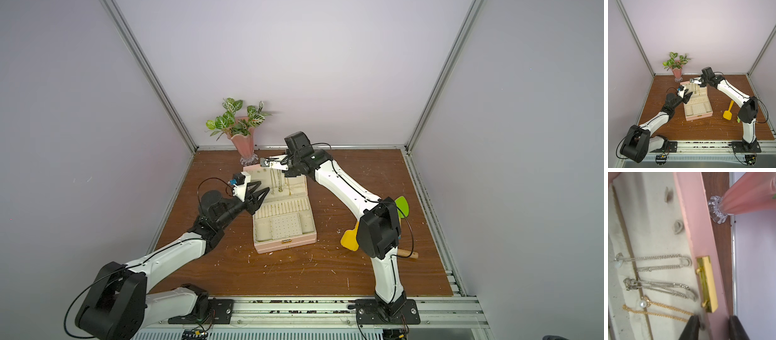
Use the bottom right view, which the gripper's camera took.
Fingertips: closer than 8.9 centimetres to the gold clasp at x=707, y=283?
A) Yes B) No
A
